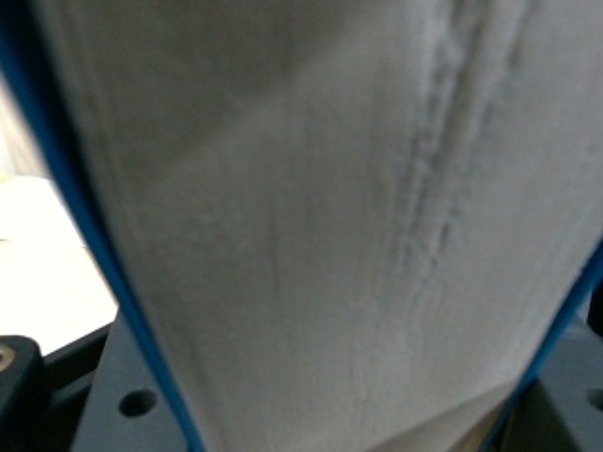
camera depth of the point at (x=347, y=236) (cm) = 4
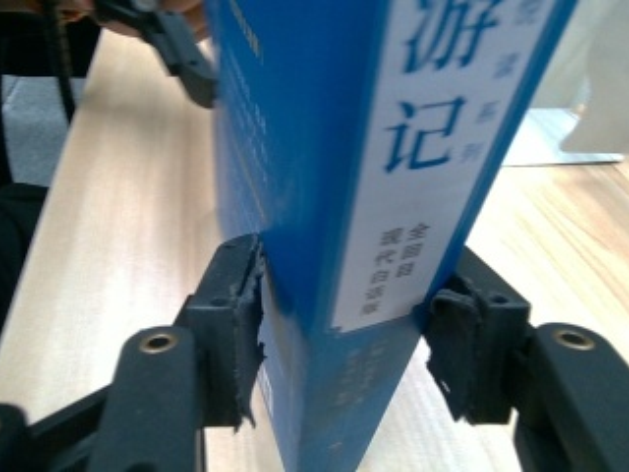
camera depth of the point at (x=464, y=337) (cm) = 8
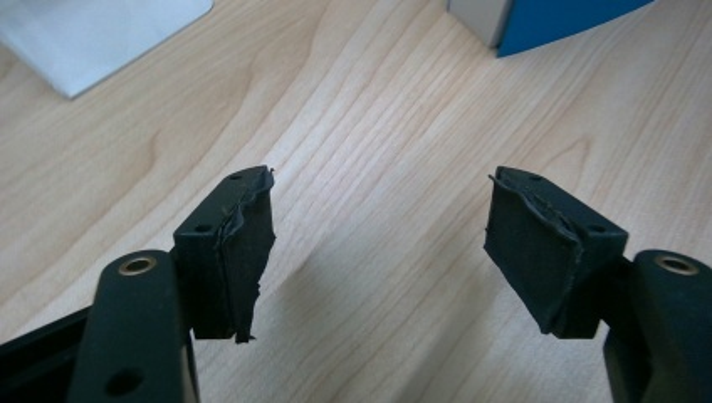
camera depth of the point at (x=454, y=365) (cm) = 10
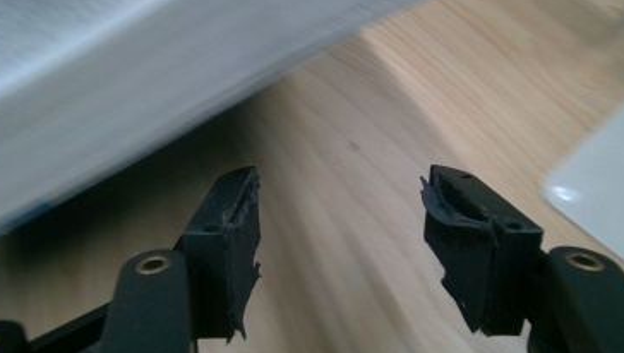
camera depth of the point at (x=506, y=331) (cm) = 7
